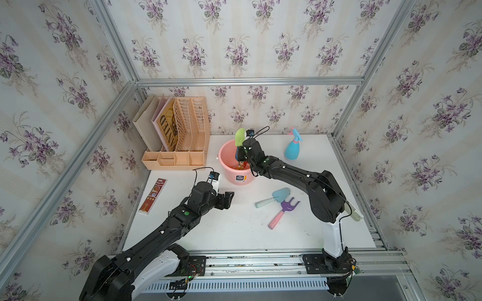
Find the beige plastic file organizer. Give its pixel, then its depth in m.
(191, 127), 1.079 m
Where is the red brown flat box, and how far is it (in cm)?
(157, 188), 95.8 cm
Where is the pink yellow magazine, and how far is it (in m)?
(164, 120), 0.940 m
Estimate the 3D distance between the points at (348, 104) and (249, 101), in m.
0.588
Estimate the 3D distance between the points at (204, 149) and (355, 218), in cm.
88.5
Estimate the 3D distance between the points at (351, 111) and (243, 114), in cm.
65.1
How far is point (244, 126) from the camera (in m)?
1.222
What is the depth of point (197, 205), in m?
0.610
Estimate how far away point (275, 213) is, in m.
0.890
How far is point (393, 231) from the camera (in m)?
0.828
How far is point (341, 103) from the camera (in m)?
1.094
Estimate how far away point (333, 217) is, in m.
0.526
